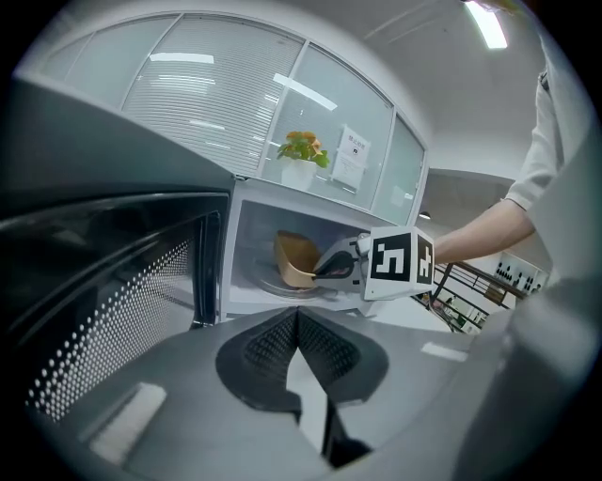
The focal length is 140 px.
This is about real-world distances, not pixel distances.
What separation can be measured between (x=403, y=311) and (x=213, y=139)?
125.4cm

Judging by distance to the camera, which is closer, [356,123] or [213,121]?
[213,121]

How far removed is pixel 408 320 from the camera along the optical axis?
0.34 metres

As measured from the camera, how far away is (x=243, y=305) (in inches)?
9.22

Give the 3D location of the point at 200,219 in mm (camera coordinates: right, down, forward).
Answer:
(-91, -16, 119)

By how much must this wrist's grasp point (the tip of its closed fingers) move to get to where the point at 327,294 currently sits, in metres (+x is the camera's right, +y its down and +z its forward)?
(0.066, 0.088, 0.214)

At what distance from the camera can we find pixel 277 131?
2.646 ft

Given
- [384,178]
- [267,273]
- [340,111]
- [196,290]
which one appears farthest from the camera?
[384,178]

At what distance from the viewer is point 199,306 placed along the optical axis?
0.14 meters

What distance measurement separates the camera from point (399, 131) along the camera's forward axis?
119.1 centimetres

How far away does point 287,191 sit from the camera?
0.643 feet

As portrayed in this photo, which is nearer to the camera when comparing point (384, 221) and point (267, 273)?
point (384, 221)

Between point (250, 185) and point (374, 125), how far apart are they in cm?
153.6

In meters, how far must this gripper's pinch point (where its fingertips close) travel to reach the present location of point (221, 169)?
0.13

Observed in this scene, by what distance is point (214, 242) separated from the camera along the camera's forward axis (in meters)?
0.14

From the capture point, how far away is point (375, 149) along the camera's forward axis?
1.13 metres

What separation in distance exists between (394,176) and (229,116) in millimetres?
1660

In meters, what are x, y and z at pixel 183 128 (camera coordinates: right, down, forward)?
(-0.680, -0.652, 0.589)

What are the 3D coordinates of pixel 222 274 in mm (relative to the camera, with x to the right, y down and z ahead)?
(-112, 58, 194)

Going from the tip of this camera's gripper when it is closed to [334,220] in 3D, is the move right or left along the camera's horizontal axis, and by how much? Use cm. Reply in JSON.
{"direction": "right", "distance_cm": 5.6}

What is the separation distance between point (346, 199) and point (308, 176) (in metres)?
1.00

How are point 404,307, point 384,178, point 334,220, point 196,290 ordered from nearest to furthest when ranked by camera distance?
1. point 196,290
2. point 334,220
3. point 404,307
4. point 384,178

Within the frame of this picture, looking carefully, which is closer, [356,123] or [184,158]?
[184,158]

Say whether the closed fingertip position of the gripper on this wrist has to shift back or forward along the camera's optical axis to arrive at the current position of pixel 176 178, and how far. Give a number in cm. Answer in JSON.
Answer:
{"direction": "back", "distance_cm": 5.9}

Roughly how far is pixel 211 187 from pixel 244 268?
10.99 inches

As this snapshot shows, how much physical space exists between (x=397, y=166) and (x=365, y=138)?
0.61m

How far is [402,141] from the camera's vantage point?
1252mm
